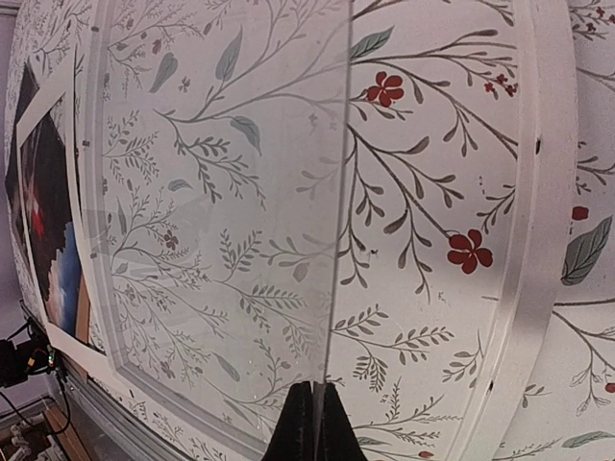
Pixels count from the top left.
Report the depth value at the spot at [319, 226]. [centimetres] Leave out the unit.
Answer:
15.3
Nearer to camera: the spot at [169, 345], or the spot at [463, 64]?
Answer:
spot at [463, 64]
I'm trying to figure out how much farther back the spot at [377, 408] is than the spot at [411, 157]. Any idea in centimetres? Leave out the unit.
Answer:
2.7
